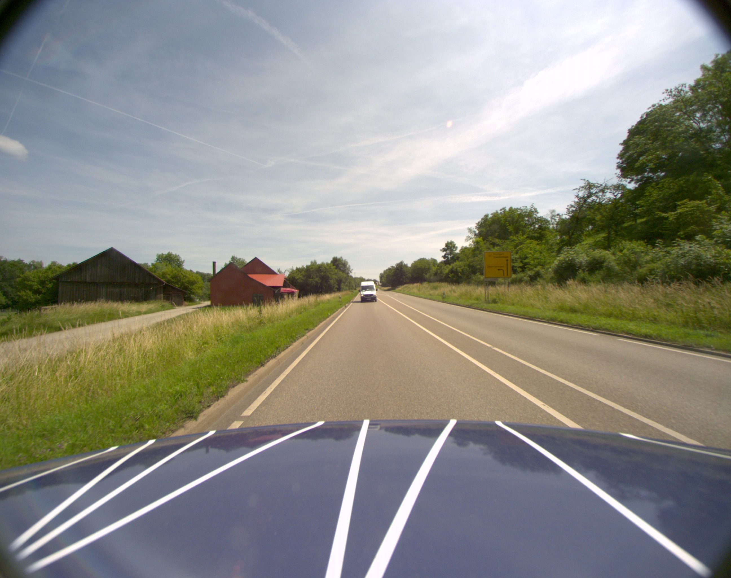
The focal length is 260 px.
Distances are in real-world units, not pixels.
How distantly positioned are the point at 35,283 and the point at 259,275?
2860 centimetres

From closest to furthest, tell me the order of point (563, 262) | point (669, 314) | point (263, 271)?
point (669, 314)
point (563, 262)
point (263, 271)

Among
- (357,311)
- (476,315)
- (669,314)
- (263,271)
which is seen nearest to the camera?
(669,314)

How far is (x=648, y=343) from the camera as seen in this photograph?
6.50 meters

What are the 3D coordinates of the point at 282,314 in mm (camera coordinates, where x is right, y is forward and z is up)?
(-4535, 13823, -1209)

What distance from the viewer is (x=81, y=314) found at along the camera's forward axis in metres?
19.3

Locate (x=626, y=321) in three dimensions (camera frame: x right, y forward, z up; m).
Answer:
(9.29, 9.20, -1.04)

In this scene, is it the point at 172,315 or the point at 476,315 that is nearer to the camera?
the point at 476,315

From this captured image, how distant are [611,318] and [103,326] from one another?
29.2 m

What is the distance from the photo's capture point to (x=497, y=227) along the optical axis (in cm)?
6836

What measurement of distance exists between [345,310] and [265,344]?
46.2ft

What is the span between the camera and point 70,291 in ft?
114

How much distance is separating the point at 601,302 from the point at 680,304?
2111mm

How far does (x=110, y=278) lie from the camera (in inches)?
1457

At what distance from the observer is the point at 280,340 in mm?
7296

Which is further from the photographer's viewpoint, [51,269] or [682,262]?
[51,269]

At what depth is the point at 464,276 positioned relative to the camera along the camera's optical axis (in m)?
49.4

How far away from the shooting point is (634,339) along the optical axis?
6.86 m

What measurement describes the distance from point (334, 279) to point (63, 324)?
43.4 meters

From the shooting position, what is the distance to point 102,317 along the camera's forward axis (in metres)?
20.1

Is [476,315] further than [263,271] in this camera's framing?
No

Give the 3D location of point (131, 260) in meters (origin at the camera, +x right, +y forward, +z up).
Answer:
(-35.18, 38.29, 4.62)

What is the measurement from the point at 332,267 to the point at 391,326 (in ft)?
154
